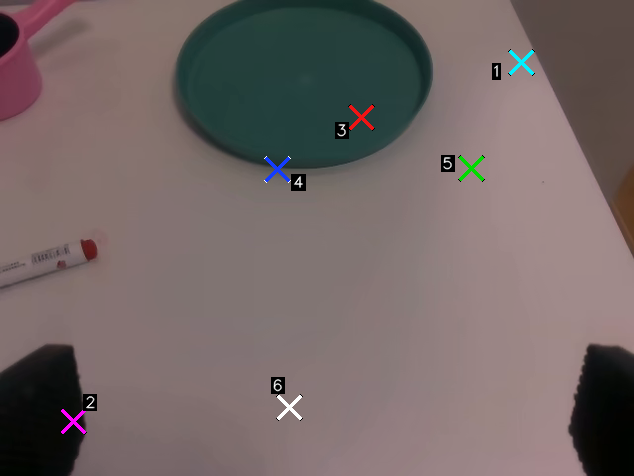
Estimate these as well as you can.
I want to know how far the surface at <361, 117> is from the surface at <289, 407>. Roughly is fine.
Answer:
0.32 metres
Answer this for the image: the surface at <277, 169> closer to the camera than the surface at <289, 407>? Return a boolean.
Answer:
false
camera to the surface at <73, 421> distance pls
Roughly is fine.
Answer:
0.12 metres
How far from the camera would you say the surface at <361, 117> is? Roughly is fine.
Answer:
0.55 metres
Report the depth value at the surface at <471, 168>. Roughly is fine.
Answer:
0.51 metres
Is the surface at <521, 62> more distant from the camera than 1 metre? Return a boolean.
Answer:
false
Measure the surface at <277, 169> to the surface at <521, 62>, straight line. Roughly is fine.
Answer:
0.36 metres
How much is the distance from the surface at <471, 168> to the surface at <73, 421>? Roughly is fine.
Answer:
0.45 metres
